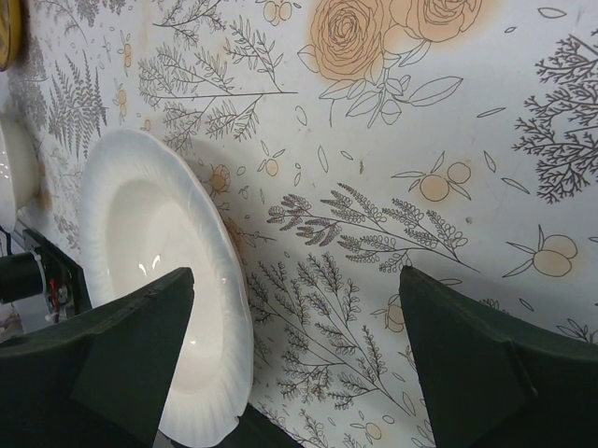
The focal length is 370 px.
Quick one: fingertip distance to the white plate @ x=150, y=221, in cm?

17.2 centimeters

